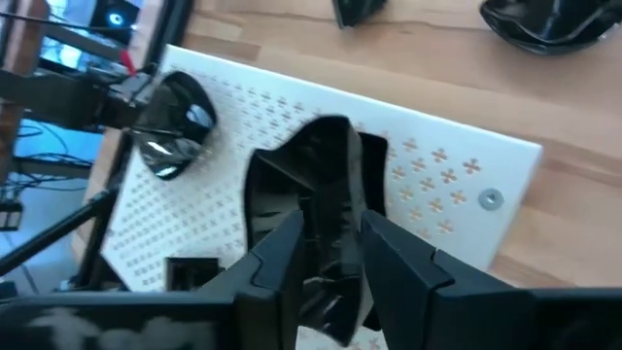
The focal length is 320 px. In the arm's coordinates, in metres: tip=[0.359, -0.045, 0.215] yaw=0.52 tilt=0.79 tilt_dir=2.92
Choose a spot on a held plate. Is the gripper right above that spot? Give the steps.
Held plate: at (330, 194)
Going straight down, the gripper lands at: (467, 221)
Offset right in the image ≈ -0.026 m
Offset up in the image ≈ 0.014 m
Image right, in the arm's axes = (cos(yaw), sin(yaw)) = (cos(0.52), sin(0.52)) = (0.868, 0.497)
Image up, in the arm's axes = (-sin(yaw), cos(yaw)) = (-0.497, 0.868)
Move = offset right × image right + offset up × image up = -0.026 × (0.868, 0.497) + 0.014 × (-0.497, 0.868) = (-0.030, -0.001) m
Target = tip + move = (0.359, -0.045) + (-0.030, -0.001) = (0.329, -0.046) m
Distance to move = √((-0.030)² + (-0.001)²) = 0.030 m
Lined up (within 0.02 m)? 0.030 ≥ 0.02, so no
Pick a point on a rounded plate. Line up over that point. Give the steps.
Rounded plate: at (177, 126)
Going straight down, the gripper lands at: (467, 221)
Offset right in the image ≈ -0.169 m
Offset up in the image ≈ 0.073 m
Image right, in the arm's axes = (cos(yaw), sin(yaw)) = (cos(0.52), sin(0.52)) = (0.868, 0.497)
Image up, in the arm's axes = (-sin(yaw), cos(yaw)) = (-0.497, 0.868)
Move = offset right × image right + offset up × image up = -0.169 × (0.868, 0.497) + 0.073 × (-0.497, 0.868) = (-0.183, -0.021) m
Target = tip + move = (0.359, -0.045) + (-0.183, -0.021) = (0.176, -0.066) m
Distance to move = √((-0.183)² + (-0.021)²) = 0.184 m
Lined up already (within 0.02 m)? 0.184 ≥ 0.02, so no
